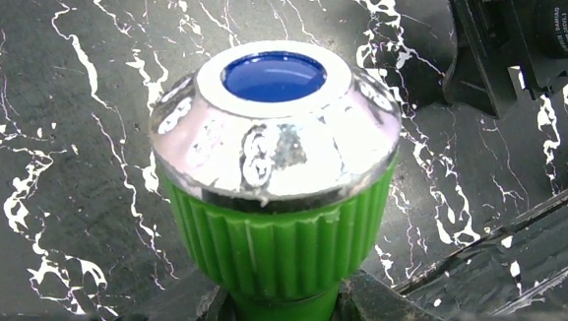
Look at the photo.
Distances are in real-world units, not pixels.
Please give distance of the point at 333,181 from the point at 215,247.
2.4 cm
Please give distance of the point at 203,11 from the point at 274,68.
31.8 cm
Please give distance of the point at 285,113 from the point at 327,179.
1.2 cm
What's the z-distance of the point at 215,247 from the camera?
7.2 cm
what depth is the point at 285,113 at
6.4 cm
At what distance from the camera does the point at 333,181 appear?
6.3 cm
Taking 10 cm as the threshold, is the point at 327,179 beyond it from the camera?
no
